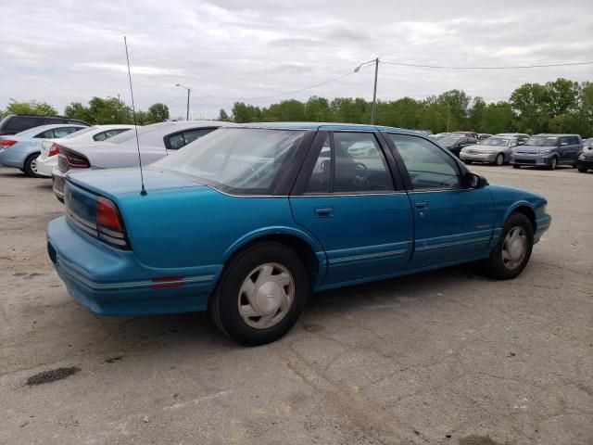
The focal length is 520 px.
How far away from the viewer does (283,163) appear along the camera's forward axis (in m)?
3.60

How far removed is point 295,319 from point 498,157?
79.4 ft

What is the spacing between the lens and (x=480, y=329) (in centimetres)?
388

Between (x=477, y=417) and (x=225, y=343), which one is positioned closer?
(x=477, y=417)

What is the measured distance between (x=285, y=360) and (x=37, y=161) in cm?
880

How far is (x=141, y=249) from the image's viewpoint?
2908mm

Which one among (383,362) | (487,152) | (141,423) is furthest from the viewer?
(487,152)

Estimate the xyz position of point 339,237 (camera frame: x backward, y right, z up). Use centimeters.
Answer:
(-366, 31, -11)

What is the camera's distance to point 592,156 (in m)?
21.0

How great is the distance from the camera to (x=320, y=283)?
371cm

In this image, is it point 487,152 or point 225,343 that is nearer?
point 225,343

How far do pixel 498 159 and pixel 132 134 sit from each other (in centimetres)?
2134

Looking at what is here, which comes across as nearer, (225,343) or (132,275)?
(132,275)

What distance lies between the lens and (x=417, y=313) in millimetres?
4156

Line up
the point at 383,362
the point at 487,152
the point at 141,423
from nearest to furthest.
1. the point at 141,423
2. the point at 383,362
3. the point at 487,152

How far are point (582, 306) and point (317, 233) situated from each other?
2.58 metres

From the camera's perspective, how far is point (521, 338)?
3.72 m

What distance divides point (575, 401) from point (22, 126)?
16.6m

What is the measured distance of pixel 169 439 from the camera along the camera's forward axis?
2.45 m

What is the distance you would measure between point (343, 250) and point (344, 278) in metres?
0.25

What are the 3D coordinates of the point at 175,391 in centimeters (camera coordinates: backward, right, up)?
(-287, -67, -94)

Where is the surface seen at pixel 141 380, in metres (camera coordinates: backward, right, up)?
(-2.98, -0.90, -0.91)

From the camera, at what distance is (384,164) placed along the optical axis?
4.11 meters
